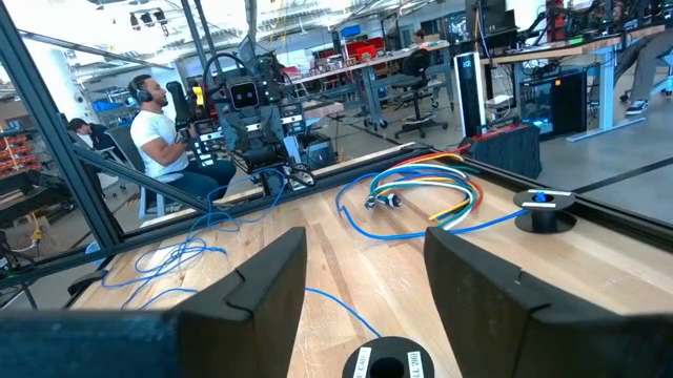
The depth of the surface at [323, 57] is 4.0 m.
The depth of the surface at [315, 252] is 0.5 m.
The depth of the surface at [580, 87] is 2.7 m.
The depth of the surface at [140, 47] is 3.8 m.
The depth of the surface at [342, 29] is 3.9 m.
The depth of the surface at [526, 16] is 3.2 m.
